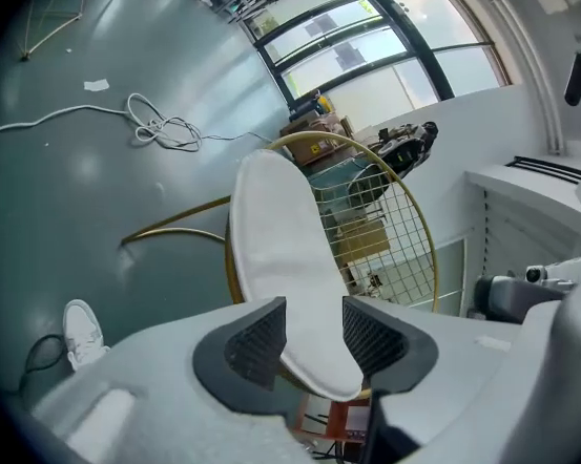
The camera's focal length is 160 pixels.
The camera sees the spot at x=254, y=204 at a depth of 16.5 cm.
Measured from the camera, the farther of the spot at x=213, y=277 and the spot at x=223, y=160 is the spot at x=223, y=160.
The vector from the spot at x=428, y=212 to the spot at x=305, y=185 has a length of 278.6 cm.
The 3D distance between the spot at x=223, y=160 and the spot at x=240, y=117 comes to 52.5 cm.
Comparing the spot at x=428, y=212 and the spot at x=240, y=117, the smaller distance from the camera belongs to the spot at x=240, y=117.
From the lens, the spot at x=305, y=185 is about 31.4 cm away.
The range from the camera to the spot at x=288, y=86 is 211.8 cm.
